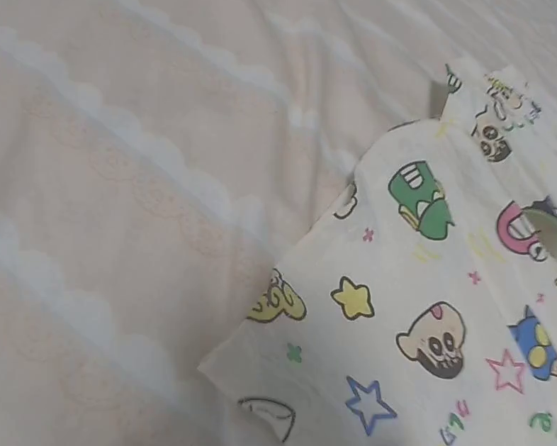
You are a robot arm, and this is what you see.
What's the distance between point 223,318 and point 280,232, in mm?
About 49 millimeters.
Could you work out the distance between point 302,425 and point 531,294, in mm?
About 172 millimeters.
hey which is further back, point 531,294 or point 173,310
Point 531,294.
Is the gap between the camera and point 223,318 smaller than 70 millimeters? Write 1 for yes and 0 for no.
0
